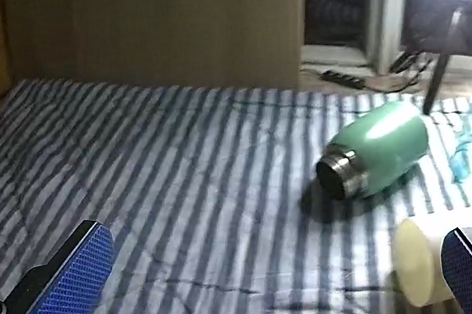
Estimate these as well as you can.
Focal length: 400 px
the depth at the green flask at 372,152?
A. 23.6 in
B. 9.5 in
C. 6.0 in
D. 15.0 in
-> D. 15.0 in
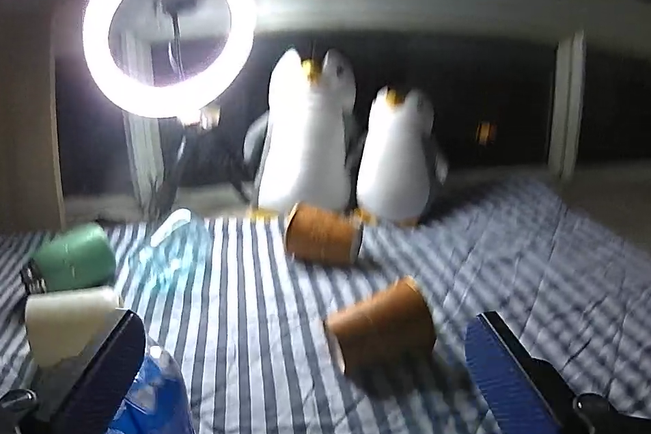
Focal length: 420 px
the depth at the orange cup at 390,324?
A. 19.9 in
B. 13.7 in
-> B. 13.7 in
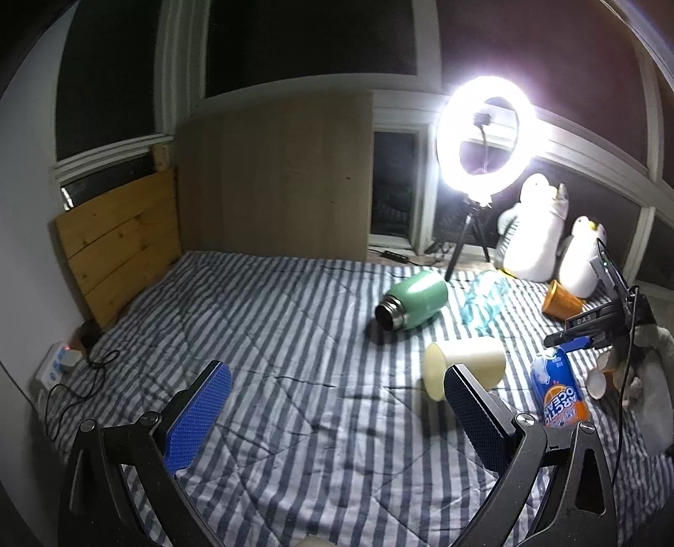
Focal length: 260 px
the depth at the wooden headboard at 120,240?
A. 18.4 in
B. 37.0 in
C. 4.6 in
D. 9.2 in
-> A. 18.4 in
